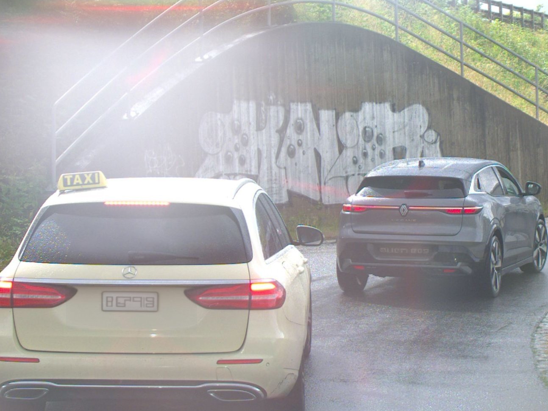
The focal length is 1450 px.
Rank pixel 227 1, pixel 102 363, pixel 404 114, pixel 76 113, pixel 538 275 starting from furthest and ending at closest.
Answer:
pixel 404 114 > pixel 227 1 > pixel 76 113 > pixel 538 275 > pixel 102 363

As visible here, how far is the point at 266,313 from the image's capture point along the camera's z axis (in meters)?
7.66

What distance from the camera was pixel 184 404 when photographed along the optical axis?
7.56 m

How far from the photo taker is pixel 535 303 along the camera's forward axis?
15443 millimetres

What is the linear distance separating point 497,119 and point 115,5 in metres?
8.53

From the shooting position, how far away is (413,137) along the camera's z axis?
28190 mm

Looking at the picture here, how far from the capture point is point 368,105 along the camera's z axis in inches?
1076

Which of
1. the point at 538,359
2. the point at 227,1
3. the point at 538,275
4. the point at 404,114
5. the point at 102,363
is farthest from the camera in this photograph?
the point at 404,114

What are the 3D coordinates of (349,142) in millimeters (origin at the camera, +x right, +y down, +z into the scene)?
(1397, -1162, 26930)

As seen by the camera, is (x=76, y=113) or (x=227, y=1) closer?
(x=76, y=113)

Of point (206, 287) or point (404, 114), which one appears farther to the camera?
point (404, 114)

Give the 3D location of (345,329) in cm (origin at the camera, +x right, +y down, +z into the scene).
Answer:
(66, 114, 1345)

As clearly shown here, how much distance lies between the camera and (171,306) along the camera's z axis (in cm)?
766

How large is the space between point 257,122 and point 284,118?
0.76m

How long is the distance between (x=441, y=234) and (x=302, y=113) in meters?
10.8

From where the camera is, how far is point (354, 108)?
2710 centimetres

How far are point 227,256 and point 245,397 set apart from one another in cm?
75

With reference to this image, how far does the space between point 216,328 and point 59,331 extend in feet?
2.69

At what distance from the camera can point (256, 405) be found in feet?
24.8

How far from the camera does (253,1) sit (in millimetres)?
26723

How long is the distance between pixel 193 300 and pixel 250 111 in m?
17.4

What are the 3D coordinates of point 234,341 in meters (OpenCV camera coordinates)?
(-0.21, 0.71, 7.67)
